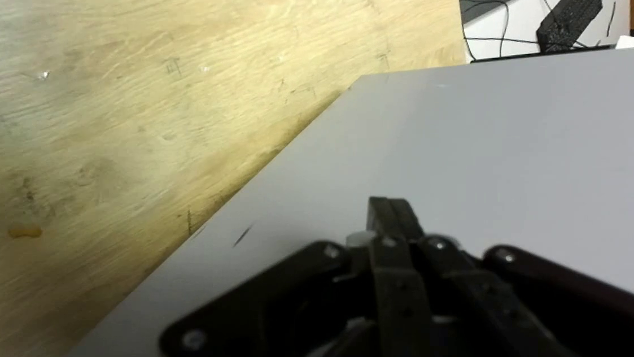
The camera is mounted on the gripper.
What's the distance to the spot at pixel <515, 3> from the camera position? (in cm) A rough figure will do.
About 106 cm
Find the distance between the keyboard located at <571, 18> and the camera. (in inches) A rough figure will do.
About 49 in
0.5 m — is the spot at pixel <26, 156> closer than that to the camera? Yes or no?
Yes
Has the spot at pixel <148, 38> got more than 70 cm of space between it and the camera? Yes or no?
No
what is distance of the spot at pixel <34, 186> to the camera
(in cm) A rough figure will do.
About 28 cm
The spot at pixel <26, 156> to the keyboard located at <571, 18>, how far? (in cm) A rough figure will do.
About 143 cm
